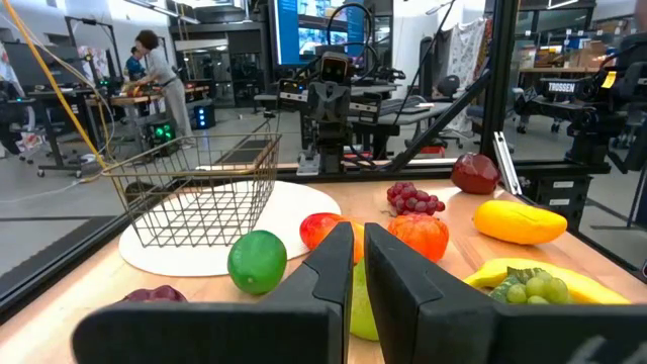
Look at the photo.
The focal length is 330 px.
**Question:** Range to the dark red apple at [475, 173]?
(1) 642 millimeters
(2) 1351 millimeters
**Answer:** 1

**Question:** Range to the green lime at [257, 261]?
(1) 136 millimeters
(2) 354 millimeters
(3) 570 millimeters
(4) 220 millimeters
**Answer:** 2

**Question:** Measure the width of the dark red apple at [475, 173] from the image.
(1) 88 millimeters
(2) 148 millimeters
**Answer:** 1

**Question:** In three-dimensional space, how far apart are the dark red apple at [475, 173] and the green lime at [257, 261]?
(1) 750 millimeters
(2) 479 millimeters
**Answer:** 2

